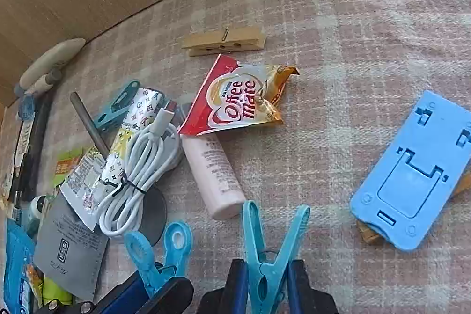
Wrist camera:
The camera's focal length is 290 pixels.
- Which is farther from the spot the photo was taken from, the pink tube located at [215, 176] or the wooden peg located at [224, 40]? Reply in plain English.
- Between the pink tube located at [215, 176] and the wooden peg located at [224, 40], the one lying at greater depth is the wooden peg.
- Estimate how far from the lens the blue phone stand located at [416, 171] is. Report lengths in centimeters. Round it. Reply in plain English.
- The camera sees the blue phone stand located at [416, 171] at a depth of 11 centimeters.
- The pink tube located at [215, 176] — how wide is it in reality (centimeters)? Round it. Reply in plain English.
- The physical width of the pink tube located at [215, 176] comes out to 2 centimeters.
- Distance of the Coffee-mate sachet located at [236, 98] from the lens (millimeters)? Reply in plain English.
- From where the picture was taken, the Coffee-mate sachet located at [236, 98] is about 145 millimeters away.
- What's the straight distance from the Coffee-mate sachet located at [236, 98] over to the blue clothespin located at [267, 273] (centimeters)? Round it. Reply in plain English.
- The blue clothespin located at [267, 273] lies at a distance from the Coffee-mate sachet located at [236, 98] of about 9 centimeters.
